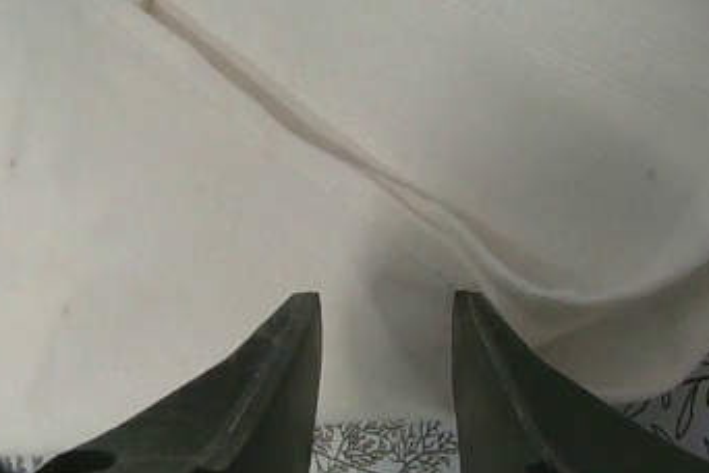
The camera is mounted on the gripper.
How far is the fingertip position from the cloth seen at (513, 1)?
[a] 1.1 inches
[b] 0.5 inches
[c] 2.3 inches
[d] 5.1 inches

[c]

